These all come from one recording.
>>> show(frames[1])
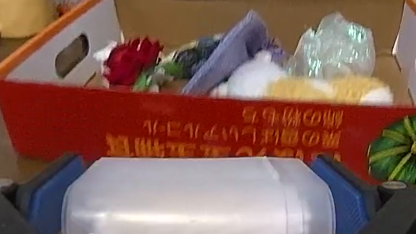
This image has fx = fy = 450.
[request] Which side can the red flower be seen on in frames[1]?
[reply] left
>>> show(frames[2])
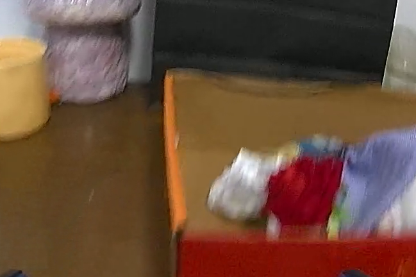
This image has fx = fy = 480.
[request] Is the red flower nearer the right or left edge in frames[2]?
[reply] right
